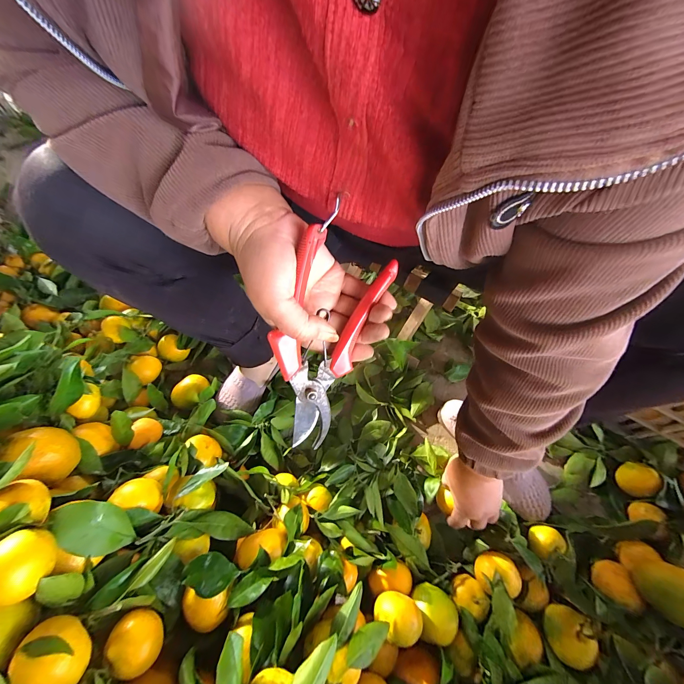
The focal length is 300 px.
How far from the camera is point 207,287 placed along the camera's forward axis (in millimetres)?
364

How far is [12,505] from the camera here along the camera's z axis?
0.265m

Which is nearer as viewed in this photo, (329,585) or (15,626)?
(15,626)

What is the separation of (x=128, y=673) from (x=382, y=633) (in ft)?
0.837

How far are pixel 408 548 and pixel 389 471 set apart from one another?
10.9 cm

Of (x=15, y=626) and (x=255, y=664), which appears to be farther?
(x=255, y=664)

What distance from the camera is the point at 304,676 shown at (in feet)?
0.851

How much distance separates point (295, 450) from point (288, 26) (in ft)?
1.783

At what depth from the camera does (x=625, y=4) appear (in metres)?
0.086

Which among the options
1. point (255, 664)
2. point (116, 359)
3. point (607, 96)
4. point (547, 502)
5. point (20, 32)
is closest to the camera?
point (607, 96)

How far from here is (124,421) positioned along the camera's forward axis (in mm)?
435

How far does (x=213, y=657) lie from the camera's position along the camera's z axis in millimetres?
312

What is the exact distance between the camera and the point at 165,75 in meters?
0.159

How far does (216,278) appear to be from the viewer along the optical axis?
368 mm

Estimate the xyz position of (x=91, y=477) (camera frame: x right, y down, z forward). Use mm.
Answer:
(-328, 178, 390)

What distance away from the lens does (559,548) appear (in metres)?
0.468

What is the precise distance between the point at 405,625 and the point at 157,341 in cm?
63.9

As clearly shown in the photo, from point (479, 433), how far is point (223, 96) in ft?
1.246

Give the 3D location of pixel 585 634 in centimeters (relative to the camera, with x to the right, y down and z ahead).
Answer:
(30.9, 37.1, 37.9)

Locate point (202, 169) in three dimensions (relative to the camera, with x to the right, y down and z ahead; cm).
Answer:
(-9.4, -11.6, 20.1)

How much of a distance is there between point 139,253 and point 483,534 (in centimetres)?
62.0

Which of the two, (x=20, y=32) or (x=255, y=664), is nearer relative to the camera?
(x=20, y=32)

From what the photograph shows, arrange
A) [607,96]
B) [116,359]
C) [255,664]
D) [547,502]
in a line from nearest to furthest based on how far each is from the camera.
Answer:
[607,96] < [255,664] < [547,502] < [116,359]
